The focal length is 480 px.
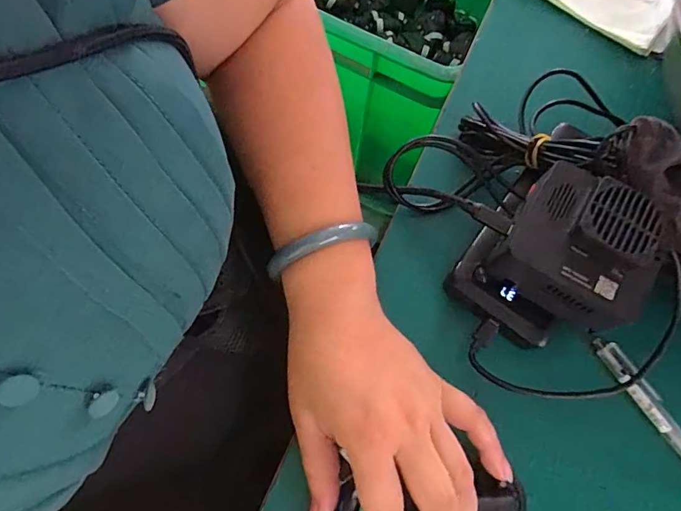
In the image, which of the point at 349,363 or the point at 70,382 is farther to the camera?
the point at 349,363

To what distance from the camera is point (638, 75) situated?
0.386 meters

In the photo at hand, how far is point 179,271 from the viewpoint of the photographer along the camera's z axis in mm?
194

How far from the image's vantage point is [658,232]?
0.263 m

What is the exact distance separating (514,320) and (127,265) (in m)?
0.234

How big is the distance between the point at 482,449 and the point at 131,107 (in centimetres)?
24.7

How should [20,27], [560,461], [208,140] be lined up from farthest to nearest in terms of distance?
[560,461], [208,140], [20,27]

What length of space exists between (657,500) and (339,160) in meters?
0.285

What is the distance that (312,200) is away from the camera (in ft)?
0.969

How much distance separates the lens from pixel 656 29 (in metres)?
0.390

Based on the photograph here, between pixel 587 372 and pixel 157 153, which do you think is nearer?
pixel 157 153

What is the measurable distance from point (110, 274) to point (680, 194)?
0.303 metres

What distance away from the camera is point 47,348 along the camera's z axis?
17.0 cm

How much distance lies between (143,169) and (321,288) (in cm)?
13.4

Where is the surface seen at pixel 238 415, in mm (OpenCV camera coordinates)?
(-72, 111, 342)

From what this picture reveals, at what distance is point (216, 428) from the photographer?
340 mm

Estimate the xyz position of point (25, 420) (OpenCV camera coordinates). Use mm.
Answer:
(-112, 59, 174)

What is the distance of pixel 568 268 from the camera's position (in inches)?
10.58

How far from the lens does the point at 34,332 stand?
165mm

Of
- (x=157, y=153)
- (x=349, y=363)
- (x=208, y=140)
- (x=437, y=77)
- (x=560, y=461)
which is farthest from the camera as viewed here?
(x=437, y=77)

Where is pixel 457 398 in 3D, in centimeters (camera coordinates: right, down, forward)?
(6.6, 8.0, 28.0)

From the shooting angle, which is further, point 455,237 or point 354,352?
point 455,237

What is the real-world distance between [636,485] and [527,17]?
0.363 m
